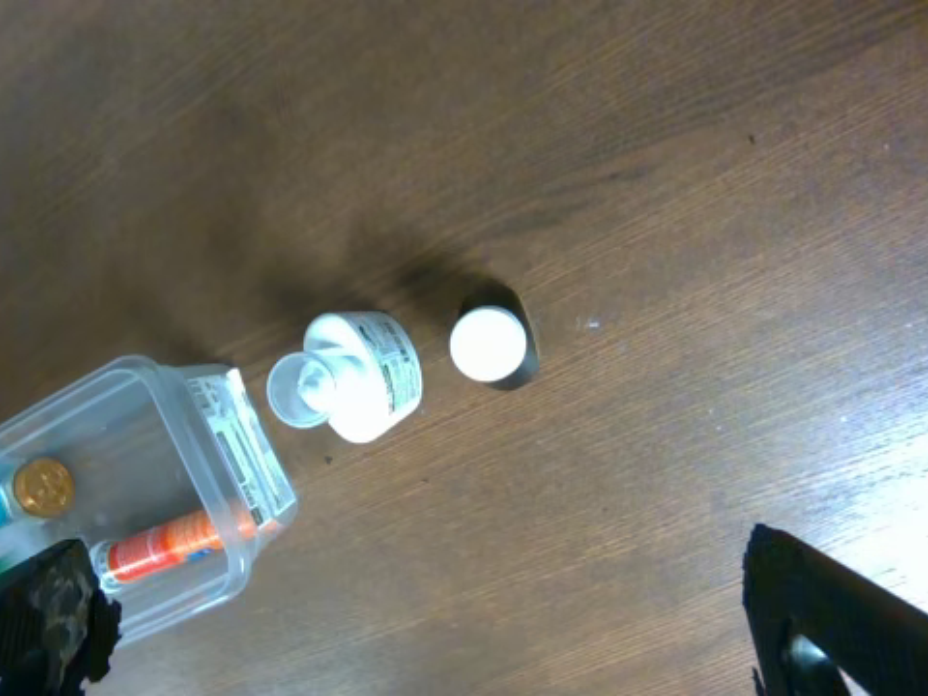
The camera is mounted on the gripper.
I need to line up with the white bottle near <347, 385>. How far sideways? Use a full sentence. The off-center distance of the white bottle near <347, 385> from the gripper centerline is 22 mm left.
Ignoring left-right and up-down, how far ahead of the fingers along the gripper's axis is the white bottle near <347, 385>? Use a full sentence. Only counting the approach direction, the white bottle near <347, 385> is forward of the fingertip plane by 169 mm.
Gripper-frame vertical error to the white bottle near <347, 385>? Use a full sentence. The TCP, moving up or down in the gripper frame to center on the white bottle near <347, 385>, needs to go 58 mm down.
